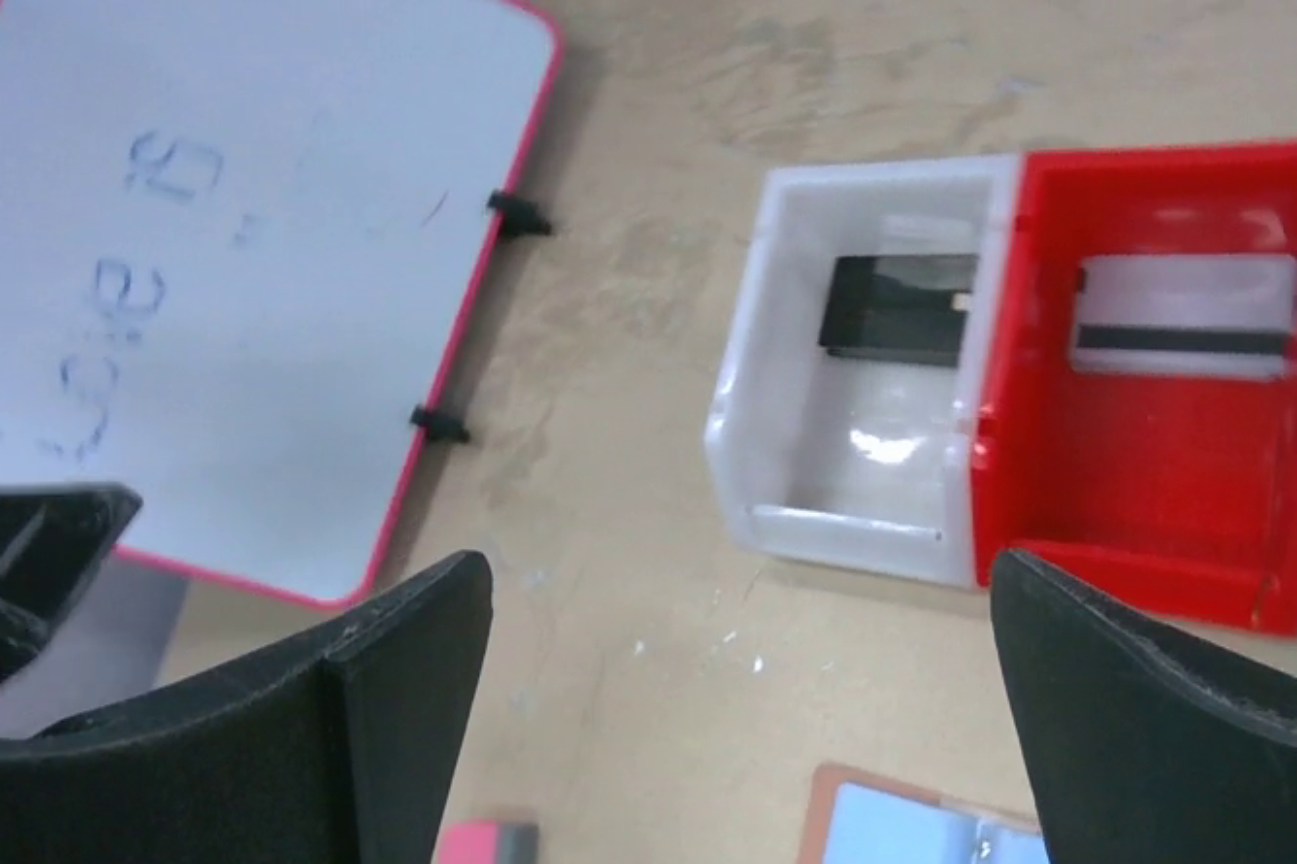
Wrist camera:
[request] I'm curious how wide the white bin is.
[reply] 11.7 cm
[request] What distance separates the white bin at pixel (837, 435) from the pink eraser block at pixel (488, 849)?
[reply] 28.3 cm
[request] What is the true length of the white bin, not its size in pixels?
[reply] 18.3 cm
